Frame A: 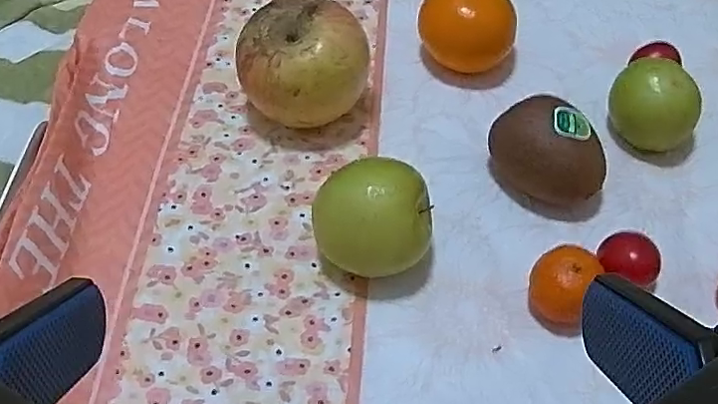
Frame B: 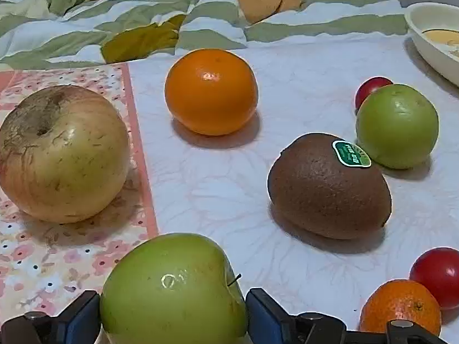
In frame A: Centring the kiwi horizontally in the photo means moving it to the left.
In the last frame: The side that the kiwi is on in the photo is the right.
